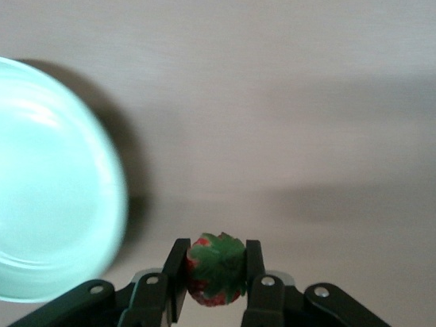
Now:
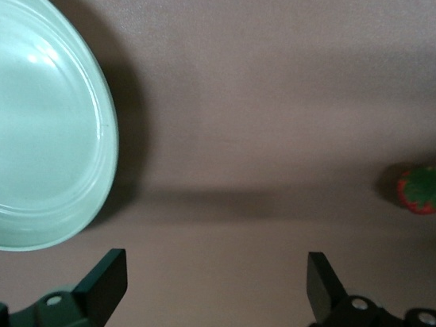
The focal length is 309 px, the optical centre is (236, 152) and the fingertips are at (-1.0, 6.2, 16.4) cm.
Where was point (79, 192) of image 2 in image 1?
[89, 245]
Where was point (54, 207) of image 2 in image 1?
[67, 260]
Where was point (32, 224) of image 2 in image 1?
[46, 276]
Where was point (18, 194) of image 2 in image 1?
[33, 248]
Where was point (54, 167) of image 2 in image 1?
[66, 222]
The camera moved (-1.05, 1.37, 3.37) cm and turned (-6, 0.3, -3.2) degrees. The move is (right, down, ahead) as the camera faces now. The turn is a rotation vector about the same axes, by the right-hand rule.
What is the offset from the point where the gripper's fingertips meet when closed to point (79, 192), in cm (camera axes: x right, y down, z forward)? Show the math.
In image 1: (89, 245)
Lens distortion: small
With the camera's turn undone = (89, 245) rotated by (6, -0.3, 3.2) degrees = (87, 203)
Shift in y = 203 - 192 = 11 px
Pixels from centre = 203 - 152 = 51 px
Depth = (focal length * move down - pixels from centre * move ahead) / shift = (309 * 1.37 - 51 * 3.37) / 11 = (423.33 - 171.87) / 11 = 251.46 / 11 = 22.9 cm
Right of the camera: about -11.9 cm
Down from the camera: about 3.0 cm
From the fingertips = (right, down, depth) - fingertips = (-11.9, 3.0, 22.9) - (-1.0, 6.2, 16.4) = (-10.9, -3.2, 6.5) cm
Between the fingers? no
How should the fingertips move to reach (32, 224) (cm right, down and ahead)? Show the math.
In image 1: (46, 276)
Lens distortion: small
With the camera's turn undone = (46, 276) rotated by (6, -0.3, 3.2) degrees = (45, 230)
Shift in x = 45 - 32 = 13 px
Pixels from centre = 45 - 236 = -191 px
Depth = (focal length * move right - pixels from centre * move ahead) / shift = (309 * (-1.05) - (-191) * 3.37) / 13 = (-324.45 - (-643.67)) / 13 = 319.22 / 13 = 24.6 cm
Right of the camera: about -16.5 cm
Down from the camera: about 5.8 cm
From the fingertips = (right, down, depth) - fingertips = (-16.5, 5.8, 24.6) - (-1.0, 6.2, 16.4) = (-15.5, -0.4, 8.2) cm
Between the fingers? no
